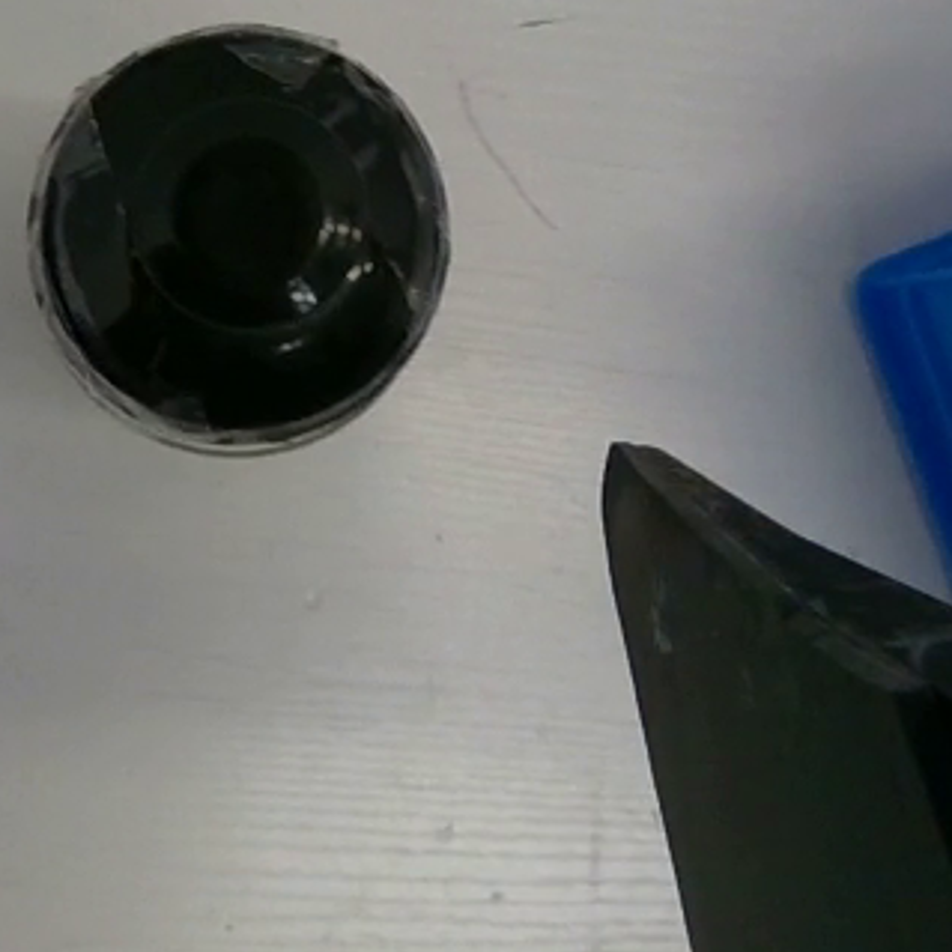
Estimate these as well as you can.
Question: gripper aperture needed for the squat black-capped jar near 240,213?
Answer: 5.5 centimeters

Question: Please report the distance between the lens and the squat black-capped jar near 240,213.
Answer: 14.2 centimeters

